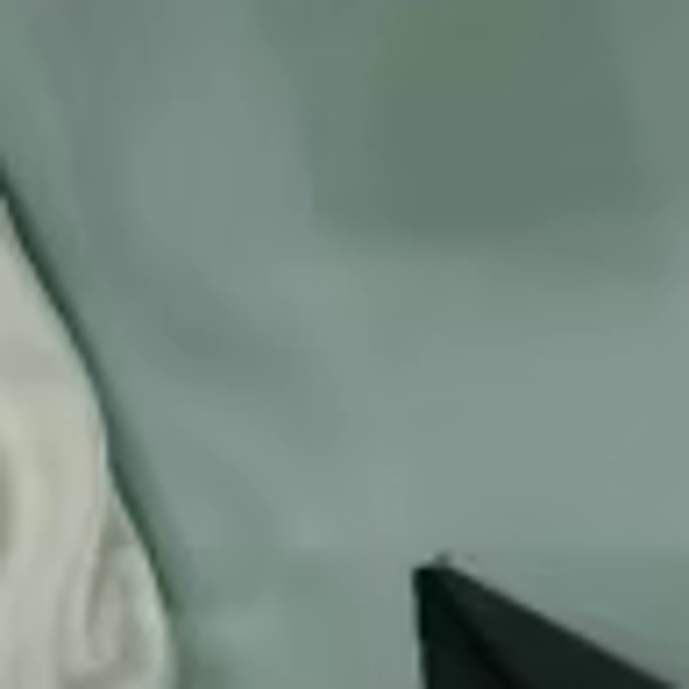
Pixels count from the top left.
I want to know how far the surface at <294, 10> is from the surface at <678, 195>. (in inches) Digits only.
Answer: 2.1
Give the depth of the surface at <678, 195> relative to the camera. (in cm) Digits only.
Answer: 19.8
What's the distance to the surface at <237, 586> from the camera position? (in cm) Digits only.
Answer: 26.4
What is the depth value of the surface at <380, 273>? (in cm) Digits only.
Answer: 22.4
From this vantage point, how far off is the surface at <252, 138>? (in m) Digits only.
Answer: 0.224
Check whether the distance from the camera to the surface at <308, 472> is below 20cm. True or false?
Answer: False.
